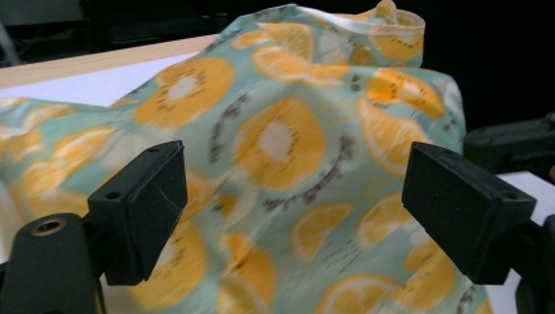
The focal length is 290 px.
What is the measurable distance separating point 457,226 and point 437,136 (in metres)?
0.093

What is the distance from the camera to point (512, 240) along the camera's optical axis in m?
0.067

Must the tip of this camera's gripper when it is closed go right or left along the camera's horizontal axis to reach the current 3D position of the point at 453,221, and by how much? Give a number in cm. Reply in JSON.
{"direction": "right", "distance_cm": 3.9}

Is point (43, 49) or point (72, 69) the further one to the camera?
point (43, 49)

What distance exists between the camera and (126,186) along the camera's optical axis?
0.073 m

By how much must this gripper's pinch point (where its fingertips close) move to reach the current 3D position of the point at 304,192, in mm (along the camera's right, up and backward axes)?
(4, -16, -35)

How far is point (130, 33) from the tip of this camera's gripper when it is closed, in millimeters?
1073

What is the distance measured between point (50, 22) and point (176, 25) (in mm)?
724

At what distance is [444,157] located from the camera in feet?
0.286

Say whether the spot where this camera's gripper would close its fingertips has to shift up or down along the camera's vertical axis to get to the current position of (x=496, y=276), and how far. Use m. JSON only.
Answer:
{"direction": "down", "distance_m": 0.028}

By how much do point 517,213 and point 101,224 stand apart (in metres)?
0.099

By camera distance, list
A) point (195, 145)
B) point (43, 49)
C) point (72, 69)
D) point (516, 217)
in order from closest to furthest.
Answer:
1. point (516, 217)
2. point (195, 145)
3. point (72, 69)
4. point (43, 49)

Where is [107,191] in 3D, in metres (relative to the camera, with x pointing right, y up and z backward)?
(-0.043, -0.009, -0.071)

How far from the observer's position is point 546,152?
0.493 ft

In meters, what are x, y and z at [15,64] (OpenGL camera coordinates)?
(-1.161, 0.409, -1.250)

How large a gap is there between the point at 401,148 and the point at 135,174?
119 mm

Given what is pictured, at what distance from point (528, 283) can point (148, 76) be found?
0.381 metres

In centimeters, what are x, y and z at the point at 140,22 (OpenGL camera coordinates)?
(-47.7, 46.8, -98.3)

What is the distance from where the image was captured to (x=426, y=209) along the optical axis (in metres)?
0.090

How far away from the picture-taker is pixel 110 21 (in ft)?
3.123

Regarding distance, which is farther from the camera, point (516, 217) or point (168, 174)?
point (168, 174)

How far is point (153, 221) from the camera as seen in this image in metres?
0.081

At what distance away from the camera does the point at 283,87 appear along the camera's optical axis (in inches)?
6.20

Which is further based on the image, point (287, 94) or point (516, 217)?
point (287, 94)

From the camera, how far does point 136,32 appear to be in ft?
3.161

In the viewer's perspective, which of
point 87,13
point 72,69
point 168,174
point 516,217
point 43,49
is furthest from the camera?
point 43,49
